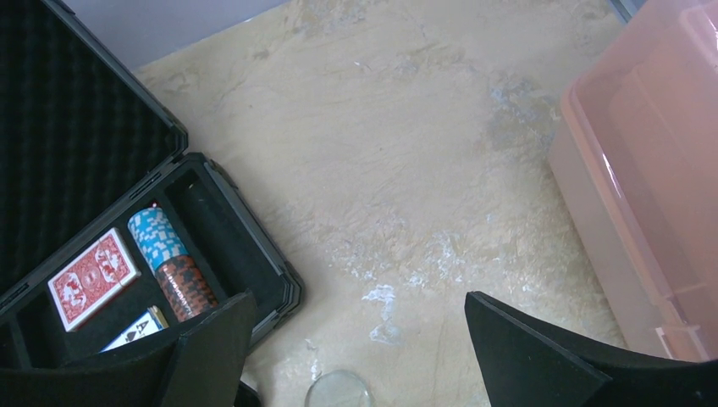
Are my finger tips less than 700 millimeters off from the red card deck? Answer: Yes.
